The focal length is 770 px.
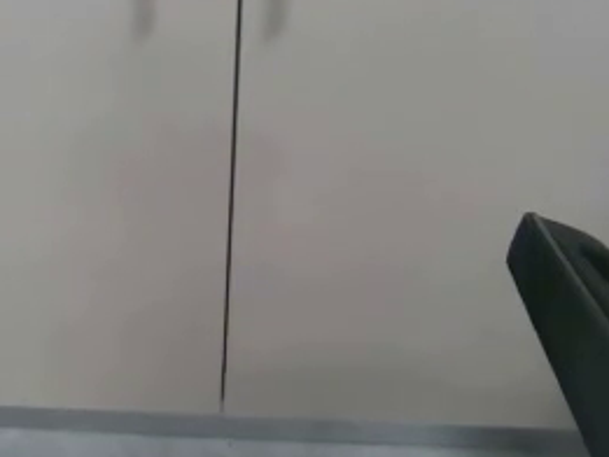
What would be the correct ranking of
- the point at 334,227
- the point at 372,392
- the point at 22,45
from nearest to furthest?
1. the point at 22,45
2. the point at 334,227
3. the point at 372,392

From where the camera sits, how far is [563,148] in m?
0.584

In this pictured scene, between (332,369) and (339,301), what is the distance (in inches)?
3.80

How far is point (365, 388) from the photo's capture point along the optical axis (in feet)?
2.523

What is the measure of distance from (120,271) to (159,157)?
128 millimetres

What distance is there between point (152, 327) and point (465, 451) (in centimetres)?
43.8

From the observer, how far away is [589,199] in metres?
0.619

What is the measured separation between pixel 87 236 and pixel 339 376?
0.948 feet

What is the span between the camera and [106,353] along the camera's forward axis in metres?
0.711

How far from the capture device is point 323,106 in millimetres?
548

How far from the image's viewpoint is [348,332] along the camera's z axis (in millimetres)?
710

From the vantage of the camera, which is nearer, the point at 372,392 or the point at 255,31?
the point at 255,31

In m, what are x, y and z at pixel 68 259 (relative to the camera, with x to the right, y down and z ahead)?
(-0.200, 0.026, 0.626)

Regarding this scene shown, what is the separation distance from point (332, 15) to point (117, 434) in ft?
1.929

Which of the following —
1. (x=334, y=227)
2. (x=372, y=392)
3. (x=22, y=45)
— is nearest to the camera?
(x=22, y=45)

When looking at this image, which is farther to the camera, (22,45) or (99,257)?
(99,257)

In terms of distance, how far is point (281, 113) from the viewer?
1.803 feet

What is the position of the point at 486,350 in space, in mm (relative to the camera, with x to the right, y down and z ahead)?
(164, 114, 734)

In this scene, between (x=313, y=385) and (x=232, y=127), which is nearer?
(x=232, y=127)

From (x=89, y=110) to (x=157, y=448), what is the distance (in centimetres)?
48.8

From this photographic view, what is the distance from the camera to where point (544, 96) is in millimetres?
555

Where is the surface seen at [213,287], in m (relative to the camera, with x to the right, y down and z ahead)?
(-0.081, 0.052, 0.662)

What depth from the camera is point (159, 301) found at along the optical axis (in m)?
0.669
